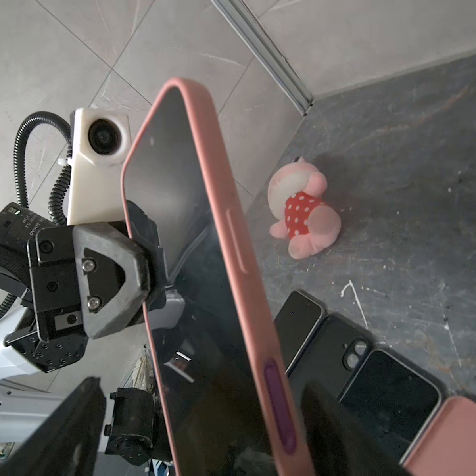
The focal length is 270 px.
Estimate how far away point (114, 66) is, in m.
0.595
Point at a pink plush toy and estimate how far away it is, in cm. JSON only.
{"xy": [309, 222], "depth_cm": 40.1}
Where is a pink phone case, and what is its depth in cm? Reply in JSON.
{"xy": [261, 339], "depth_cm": 6.3}
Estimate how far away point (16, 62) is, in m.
0.536
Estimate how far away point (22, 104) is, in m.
0.553
